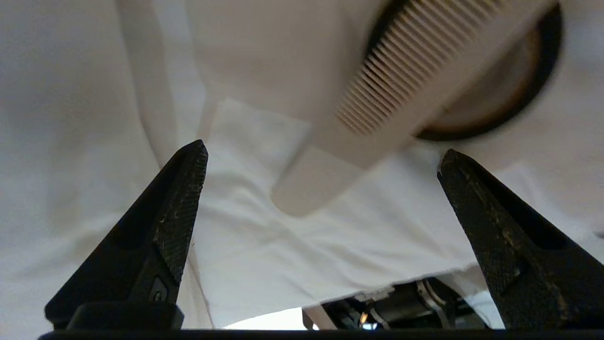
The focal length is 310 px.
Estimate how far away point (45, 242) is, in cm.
11.4
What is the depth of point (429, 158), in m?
0.14
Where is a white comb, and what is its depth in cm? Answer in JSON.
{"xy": [447, 38], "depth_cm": 9.0}
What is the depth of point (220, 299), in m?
0.25
